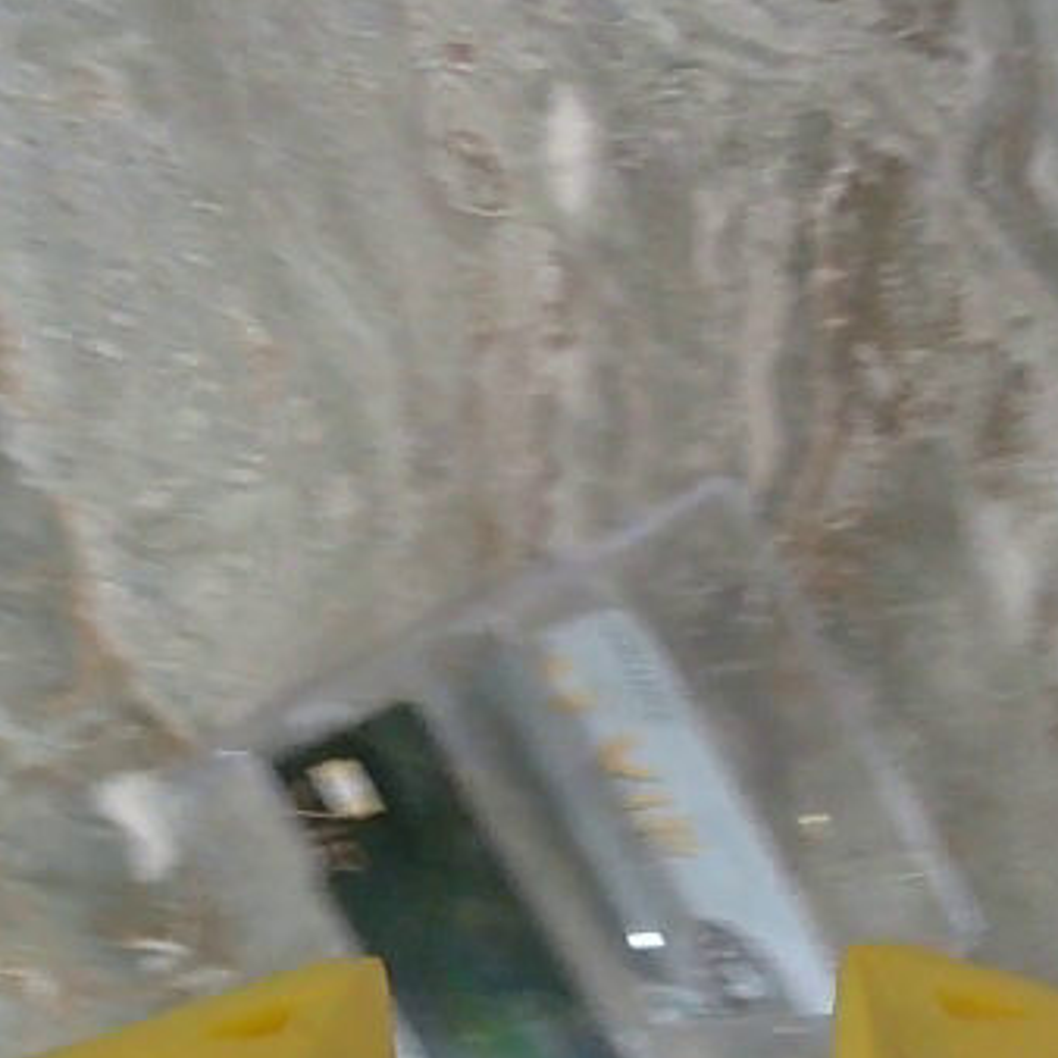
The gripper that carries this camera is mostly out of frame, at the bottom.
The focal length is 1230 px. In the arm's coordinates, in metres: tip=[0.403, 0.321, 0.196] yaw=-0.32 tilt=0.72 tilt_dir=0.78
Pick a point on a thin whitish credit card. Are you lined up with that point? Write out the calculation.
Thin whitish credit card: at (608, 671)
Where the gripper would land if lowered vertically: (315, 876)
Gap right in the image ≈ 0.058 m
Gap up in the image ≈ 0.039 m
Image right, in the arm's axes = (cos(yaw), sin(yaw)) = (cos(-0.32), sin(-0.32)) = (0.949, -0.315)
Image up, in the arm's axes = (-sin(yaw), cos(yaw)) = (0.315, 0.949)
Move = gap right * image right + gap up * image up = 0.058 * (0.949, -0.315) + 0.039 * (0.315, 0.949) = (0.067, 0.019) m
Target = tip + move = (0.403, 0.321) + (0.067, 0.019) = (0.470, 0.340) m
Distance to move = sqrt(0.067^2 + 0.019^2) = 0.070 m
Lined up (within 0.02 m)? 0.070 >= 0.02, so no
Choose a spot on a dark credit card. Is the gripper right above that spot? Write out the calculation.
Dark credit card: at (483, 990)
Where the gripper would land if lowered vertically: (315, 876)
Gap right in the image ≈ 0.029 m
Gap up in the image ≈ -0.021 m
Image right, in the arm's axes = (cos(yaw), sin(yaw)) = (cos(-0.32), sin(-0.32)) = (0.949, -0.315)
Image up, in the arm's axes = (-sin(yaw), cos(yaw)) = (0.315, 0.949)
Move = gap right * image right + gap up * image up = 0.029 * (0.949, -0.315) + (-0.021) * (0.315, 0.949) = (0.021, -0.029) m
Target = tip + move = (0.403, 0.321) + (0.021, -0.029) = (0.424, 0.292) m
Distance to move = sqrt(0.021^2 + (-0.029)^2) = 0.036 m
Lined up (within 0.02 m)? 0.036 >= 0.02, so no
